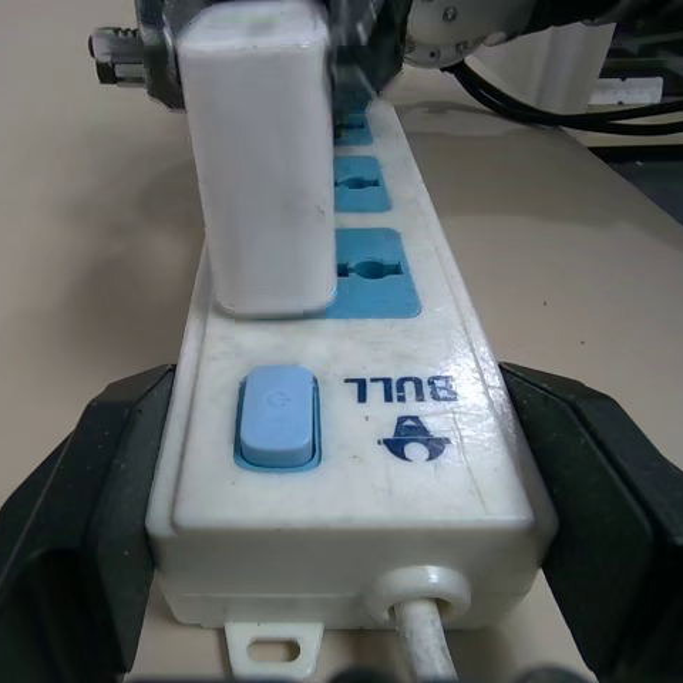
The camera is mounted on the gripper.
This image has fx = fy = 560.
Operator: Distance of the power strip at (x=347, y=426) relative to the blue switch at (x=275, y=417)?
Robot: Roughly 1.2 cm in a straight line.
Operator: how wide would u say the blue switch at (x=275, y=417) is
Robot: 1.2 cm
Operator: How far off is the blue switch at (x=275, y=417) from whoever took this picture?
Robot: About 8.5 cm from the camera.
